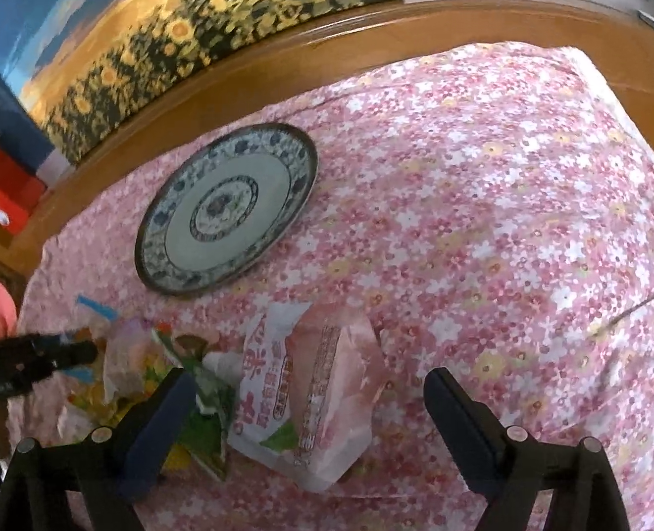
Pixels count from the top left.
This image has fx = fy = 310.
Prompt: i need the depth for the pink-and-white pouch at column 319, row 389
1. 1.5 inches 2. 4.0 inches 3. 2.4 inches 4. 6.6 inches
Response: 2

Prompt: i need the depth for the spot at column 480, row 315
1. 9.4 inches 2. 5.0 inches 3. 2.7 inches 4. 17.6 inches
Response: 2

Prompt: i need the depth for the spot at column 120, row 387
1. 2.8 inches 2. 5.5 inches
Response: 2

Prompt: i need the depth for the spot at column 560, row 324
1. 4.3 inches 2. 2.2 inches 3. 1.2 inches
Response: 1

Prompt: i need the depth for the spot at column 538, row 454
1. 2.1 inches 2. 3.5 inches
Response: 1

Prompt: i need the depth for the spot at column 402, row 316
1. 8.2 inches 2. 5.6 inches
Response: 2

